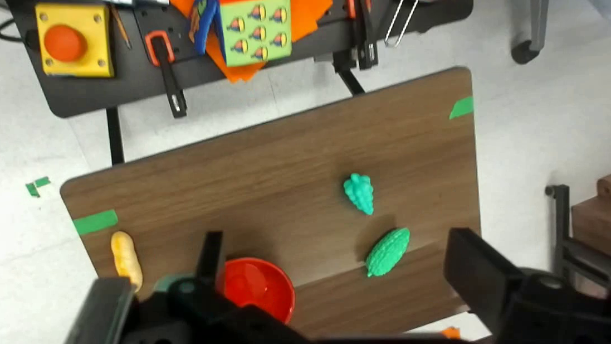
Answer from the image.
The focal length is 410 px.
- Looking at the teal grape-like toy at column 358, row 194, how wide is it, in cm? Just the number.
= 4.0
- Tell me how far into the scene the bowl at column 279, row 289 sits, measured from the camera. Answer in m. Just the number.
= 0.658
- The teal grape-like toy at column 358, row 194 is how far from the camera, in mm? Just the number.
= 613
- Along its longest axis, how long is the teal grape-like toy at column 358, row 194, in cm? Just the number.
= 5.7
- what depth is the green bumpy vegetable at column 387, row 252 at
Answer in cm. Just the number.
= 68.1
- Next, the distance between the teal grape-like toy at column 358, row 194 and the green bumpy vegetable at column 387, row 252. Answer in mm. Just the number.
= 134
